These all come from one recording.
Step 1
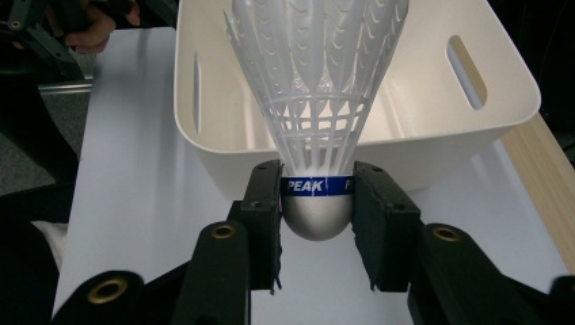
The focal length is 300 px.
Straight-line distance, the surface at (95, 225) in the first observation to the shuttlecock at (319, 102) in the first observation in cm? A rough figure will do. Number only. 31
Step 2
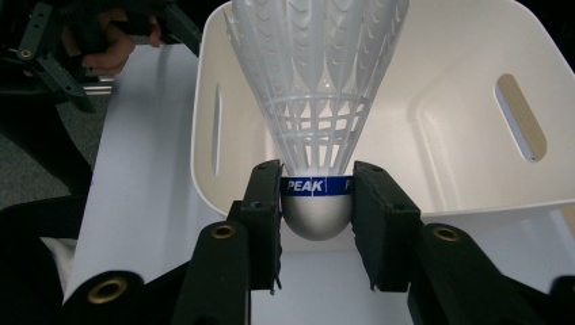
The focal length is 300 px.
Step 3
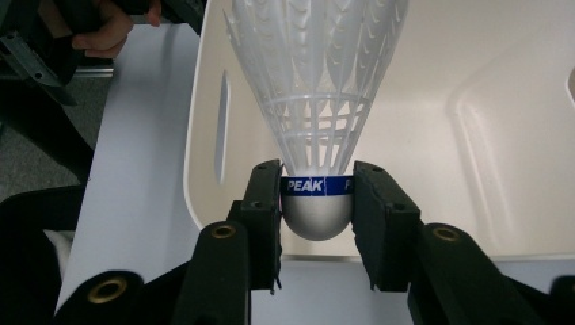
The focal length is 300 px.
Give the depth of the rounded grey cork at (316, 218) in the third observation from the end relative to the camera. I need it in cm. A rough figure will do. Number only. 9
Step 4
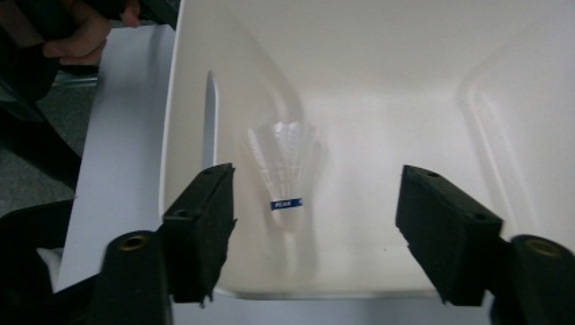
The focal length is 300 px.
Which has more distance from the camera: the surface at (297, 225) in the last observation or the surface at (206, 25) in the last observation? surface at (297, 225) in the last observation
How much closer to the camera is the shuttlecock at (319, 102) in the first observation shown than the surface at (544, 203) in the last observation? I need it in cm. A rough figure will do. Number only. 14
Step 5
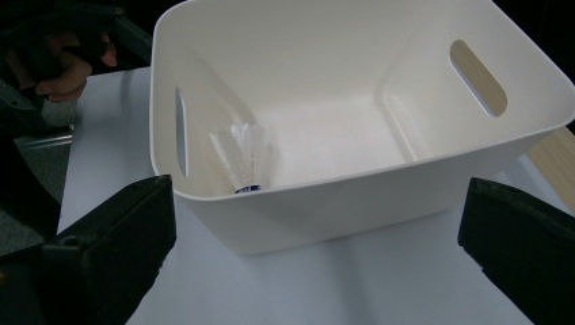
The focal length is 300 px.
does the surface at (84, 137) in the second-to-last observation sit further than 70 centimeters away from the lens Yes
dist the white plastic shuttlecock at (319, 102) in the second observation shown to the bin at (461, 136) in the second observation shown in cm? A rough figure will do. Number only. 29
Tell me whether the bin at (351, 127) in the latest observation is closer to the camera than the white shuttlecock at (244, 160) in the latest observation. No
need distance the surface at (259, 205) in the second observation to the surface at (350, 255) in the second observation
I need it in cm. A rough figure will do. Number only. 24
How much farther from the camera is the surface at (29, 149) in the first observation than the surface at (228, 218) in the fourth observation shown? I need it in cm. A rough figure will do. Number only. 36
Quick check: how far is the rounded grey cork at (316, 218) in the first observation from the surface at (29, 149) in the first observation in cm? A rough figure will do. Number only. 55
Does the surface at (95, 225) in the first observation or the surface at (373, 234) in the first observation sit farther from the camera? surface at (95, 225) in the first observation
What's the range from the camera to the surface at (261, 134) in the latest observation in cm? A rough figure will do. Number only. 29
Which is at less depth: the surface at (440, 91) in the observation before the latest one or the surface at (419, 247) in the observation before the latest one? surface at (419, 247) in the observation before the latest one
